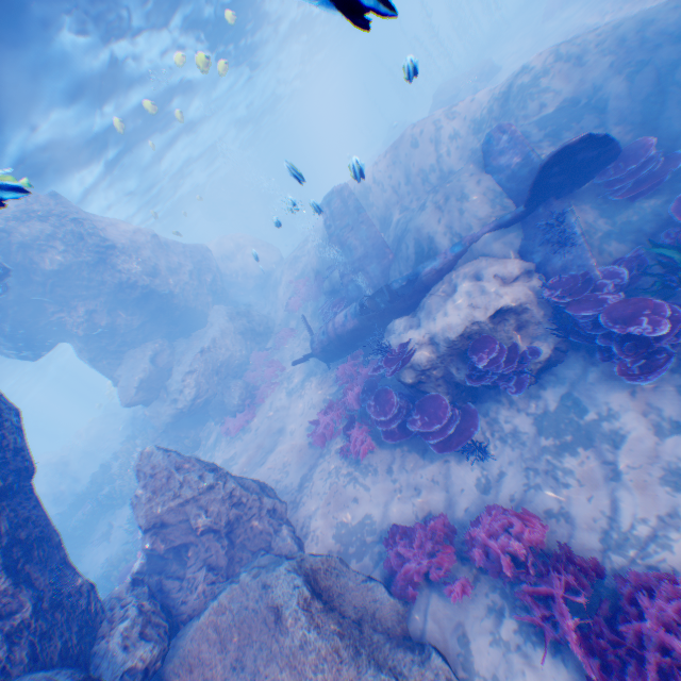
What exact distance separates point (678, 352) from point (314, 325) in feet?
47.8

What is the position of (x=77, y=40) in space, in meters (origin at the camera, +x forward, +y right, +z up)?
(10.88, -8.41, 9.57)

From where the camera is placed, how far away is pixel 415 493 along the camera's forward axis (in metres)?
8.26

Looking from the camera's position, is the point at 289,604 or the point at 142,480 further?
the point at 142,480

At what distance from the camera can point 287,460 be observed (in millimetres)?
11836

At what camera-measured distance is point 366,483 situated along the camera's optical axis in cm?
909

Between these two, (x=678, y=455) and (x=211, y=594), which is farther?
(x=211, y=594)

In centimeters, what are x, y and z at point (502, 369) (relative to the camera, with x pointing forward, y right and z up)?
(757, 361, -65)

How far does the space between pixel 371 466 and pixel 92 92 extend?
56.8 ft

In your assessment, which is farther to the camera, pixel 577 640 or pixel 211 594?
pixel 211 594

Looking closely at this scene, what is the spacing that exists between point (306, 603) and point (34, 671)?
3499 millimetres

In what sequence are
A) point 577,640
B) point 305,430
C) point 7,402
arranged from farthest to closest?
1. point 305,430
2. point 7,402
3. point 577,640

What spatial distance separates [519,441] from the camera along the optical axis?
7.51 metres

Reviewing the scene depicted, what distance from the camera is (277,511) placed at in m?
9.02

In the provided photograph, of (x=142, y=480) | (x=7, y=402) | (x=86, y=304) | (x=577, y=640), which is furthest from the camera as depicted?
(x=86, y=304)

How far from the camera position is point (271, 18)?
72.7ft

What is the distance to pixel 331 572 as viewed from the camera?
20.8 ft

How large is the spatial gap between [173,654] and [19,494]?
155 inches

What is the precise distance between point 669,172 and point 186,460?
511 inches

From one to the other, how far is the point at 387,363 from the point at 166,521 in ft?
21.9

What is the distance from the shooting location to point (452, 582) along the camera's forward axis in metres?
6.10

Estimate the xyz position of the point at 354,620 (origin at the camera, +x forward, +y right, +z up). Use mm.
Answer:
(5590, 236, -4603)

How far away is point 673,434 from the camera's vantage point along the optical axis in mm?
5766
